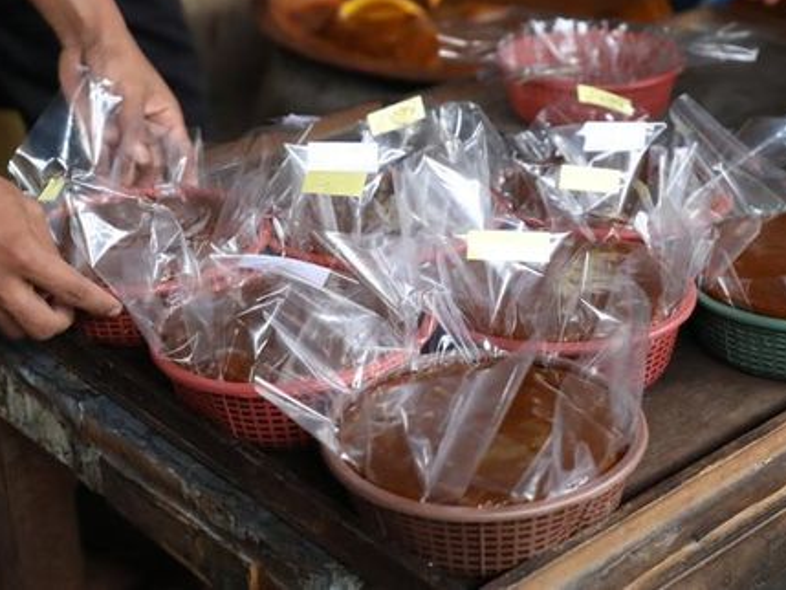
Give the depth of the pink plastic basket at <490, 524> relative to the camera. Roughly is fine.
about 1.5 m
